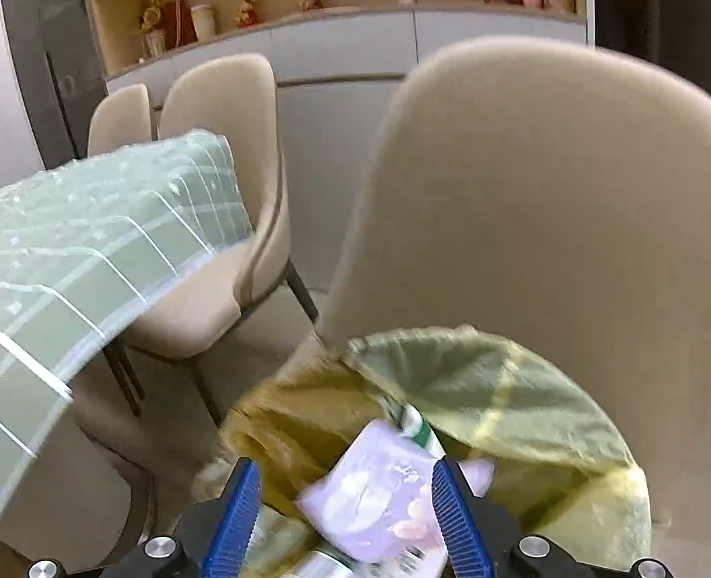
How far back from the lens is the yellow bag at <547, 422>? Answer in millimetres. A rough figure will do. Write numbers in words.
One hundred ninety-seven millimetres
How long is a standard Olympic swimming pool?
A standard Olympic swimming pool is 50 metres long.
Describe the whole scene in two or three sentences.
A gripper with two blue ridged fingers is held over a bin lined with a yellowish-green bag, which has a light purple package and other items in it. Beige upholstered chairs stand around, and a table with a pale green checked cloth is on the left. Behind them is a light-coloured cabinet with small ornaments on a shelf above.
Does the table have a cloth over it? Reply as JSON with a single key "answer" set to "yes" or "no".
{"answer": "yes"}
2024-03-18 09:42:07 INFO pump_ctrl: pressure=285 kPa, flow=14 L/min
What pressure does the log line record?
285 kPa
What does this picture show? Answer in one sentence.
It shows a gripper reaching over a lined bin with rubbish in it, in a room with beige chairs and a cloth-covered table.
